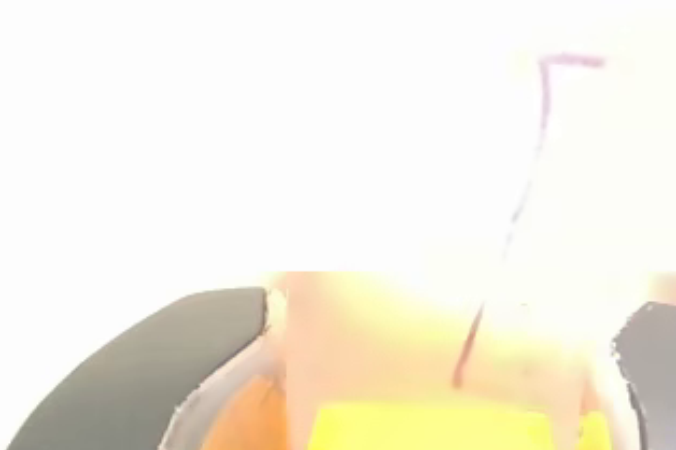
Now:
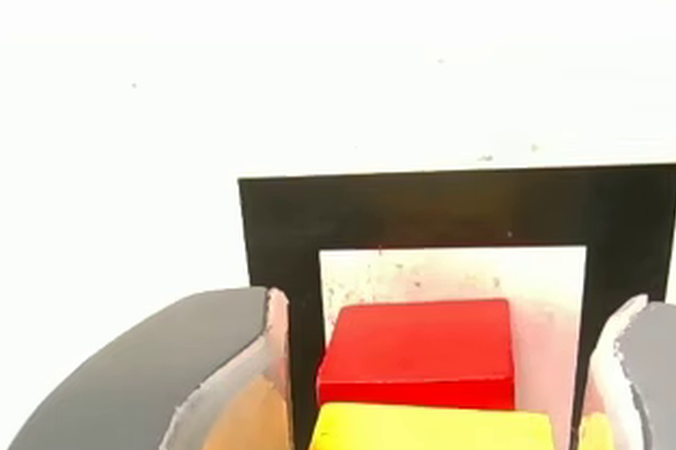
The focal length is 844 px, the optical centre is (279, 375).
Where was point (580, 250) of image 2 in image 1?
out of view
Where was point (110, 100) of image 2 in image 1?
out of view
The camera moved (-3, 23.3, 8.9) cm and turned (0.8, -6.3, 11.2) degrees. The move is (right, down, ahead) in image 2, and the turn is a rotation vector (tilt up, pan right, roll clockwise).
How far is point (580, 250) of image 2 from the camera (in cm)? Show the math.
Match in image 1: out of view, so can't triangulate
Estimated depth ≈ 19.0 cm
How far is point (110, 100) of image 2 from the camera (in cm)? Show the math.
Match in image 1: out of view, so can't triangulate
Estimated depth ≈ 19.5 cm
